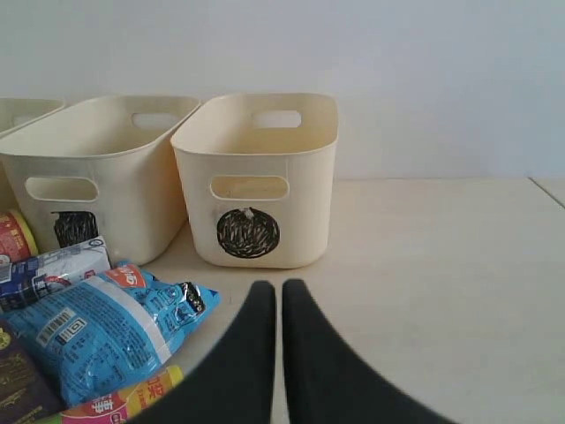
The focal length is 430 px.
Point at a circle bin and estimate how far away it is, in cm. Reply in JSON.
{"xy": [283, 198], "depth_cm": 43.5}
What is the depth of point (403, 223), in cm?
57.2
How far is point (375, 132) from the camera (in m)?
0.657
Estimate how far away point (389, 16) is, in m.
0.576
